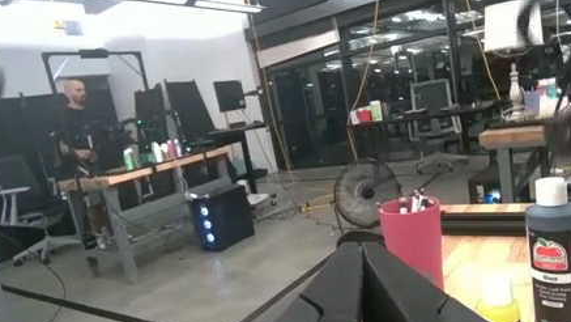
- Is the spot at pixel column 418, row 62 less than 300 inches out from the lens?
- yep
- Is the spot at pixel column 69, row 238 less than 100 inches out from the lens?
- nope
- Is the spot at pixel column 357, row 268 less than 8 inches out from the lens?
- yep
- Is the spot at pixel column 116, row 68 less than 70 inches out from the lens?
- nope
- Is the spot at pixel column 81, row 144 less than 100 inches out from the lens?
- nope
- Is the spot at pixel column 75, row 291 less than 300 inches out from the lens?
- yep
